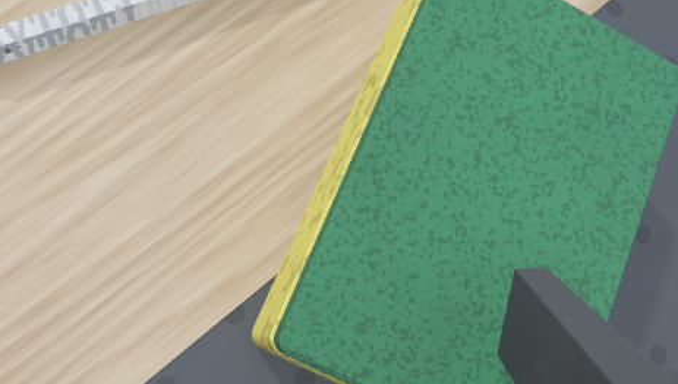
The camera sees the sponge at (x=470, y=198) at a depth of 0.114 m.
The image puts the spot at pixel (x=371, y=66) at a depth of 0.140 m.
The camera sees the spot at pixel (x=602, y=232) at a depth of 0.122 m.
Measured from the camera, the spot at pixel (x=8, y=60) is 0.112 m away.
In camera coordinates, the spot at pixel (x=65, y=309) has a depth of 0.111 m.
